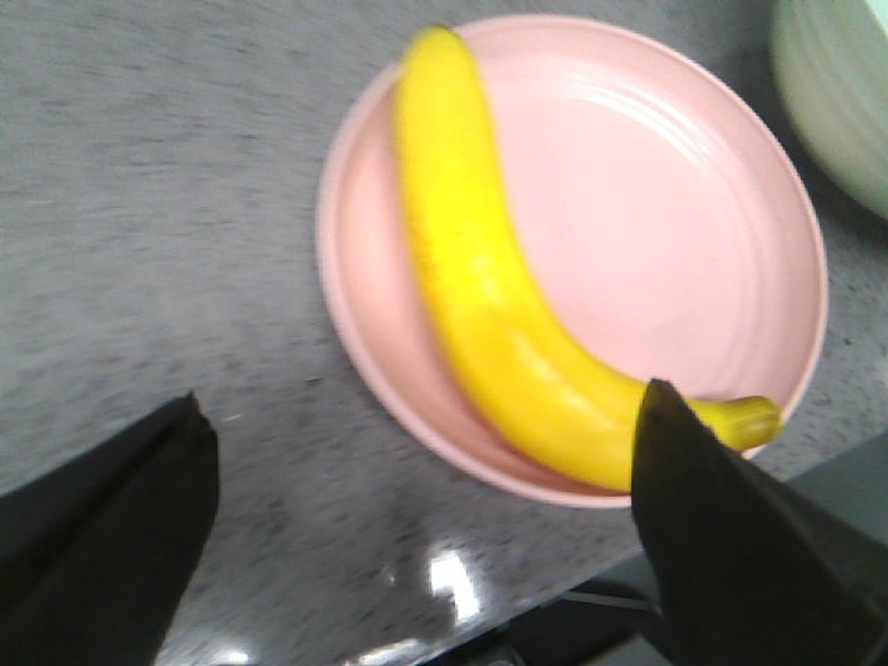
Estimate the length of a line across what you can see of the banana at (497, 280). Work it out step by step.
Physical size ≈ 15.6 cm
Endpoints: (397, 88), (605, 488)
Size in pixels = √((605 − 397)² + (488 − 88)²) = 451 px
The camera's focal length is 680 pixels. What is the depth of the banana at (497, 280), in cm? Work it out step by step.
Distance from the camera = focal length × physical size / size in pixels = 680 × 15.6 / 451 = 23.5 cm
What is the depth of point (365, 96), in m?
0.287
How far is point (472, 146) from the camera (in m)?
0.229
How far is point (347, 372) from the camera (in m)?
0.246
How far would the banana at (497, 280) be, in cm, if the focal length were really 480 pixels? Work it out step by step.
Distance from the camera = focal length × physical size / size in pixels = 480 × 15.6 / 451 = 16.6 cm
